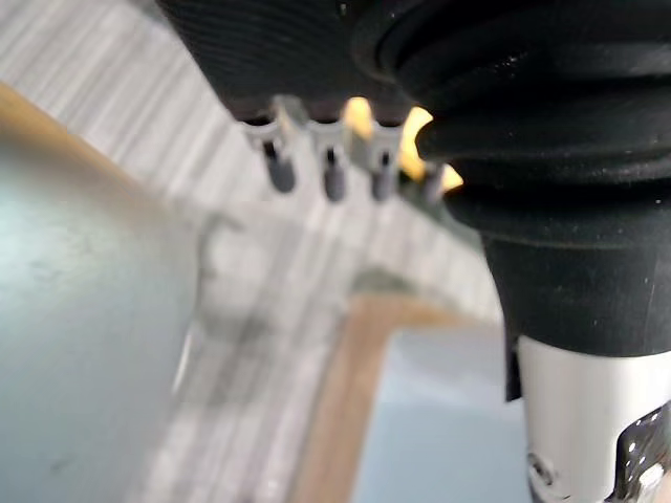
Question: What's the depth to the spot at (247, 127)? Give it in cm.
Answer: Approximately 13.1 centimetres.

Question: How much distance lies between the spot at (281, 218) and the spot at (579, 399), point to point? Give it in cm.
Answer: Approximately 58.0 centimetres.

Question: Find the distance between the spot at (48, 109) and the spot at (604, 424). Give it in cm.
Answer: Approximately 64.8 centimetres.

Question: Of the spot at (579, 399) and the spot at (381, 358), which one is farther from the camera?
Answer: The spot at (381, 358).

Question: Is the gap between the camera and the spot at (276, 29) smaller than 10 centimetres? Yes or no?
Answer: Yes.

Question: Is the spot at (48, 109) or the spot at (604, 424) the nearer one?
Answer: The spot at (604, 424).

